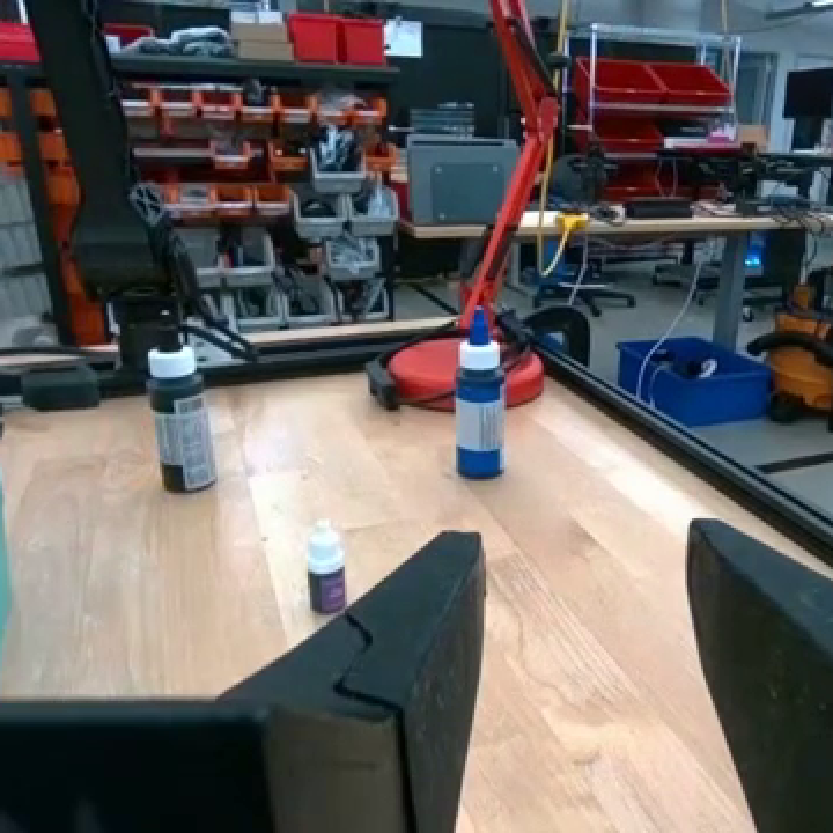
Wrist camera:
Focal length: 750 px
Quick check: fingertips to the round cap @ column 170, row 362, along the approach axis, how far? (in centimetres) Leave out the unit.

36.6

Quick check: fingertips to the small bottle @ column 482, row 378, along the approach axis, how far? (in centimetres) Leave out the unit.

39.3

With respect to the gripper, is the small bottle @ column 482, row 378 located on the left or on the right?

left

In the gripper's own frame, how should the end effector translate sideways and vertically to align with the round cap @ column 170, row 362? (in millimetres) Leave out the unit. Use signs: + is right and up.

-233, -79

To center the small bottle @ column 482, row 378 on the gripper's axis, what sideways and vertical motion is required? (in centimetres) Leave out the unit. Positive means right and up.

-3.3, -9.8

